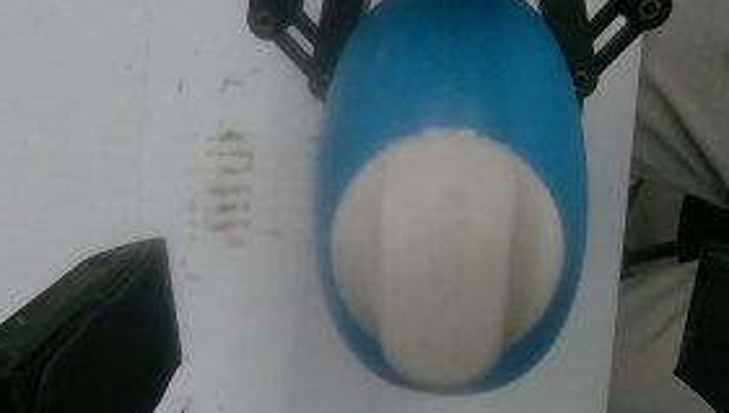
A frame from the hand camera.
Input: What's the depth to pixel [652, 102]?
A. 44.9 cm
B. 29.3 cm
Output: A. 44.9 cm
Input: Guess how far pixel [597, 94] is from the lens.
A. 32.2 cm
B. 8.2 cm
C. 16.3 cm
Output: A. 32.2 cm
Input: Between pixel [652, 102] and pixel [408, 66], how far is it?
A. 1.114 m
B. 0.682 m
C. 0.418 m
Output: C. 0.418 m
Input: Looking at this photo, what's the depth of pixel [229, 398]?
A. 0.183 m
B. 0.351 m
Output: B. 0.351 m
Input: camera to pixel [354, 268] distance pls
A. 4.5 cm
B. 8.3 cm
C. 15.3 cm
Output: B. 8.3 cm
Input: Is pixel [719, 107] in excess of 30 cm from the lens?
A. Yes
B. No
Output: A. Yes
